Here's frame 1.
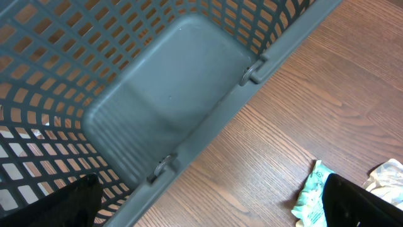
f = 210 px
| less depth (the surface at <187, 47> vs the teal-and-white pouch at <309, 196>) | the teal-and-white pouch at <309, 196> |
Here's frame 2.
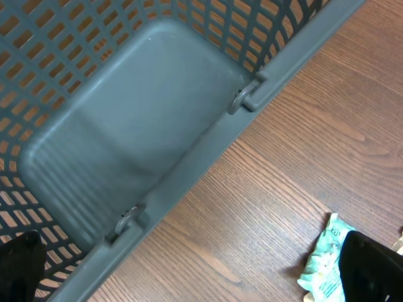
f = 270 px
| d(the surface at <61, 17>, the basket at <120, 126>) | 169mm |
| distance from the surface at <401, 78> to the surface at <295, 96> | 164mm |
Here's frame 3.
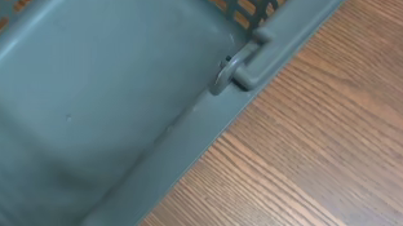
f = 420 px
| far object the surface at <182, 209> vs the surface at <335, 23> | the surface at <335, 23> |
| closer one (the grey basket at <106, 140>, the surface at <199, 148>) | the surface at <199, 148> |
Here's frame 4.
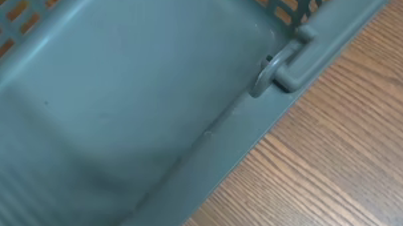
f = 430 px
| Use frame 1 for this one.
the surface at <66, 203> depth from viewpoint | 68mm |
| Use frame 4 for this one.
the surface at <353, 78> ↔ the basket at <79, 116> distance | 276mm |
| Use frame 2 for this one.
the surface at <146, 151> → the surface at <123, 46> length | 181mm |
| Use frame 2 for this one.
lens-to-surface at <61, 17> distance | 327mm |
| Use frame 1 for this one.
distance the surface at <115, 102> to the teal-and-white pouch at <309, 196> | 424mm |
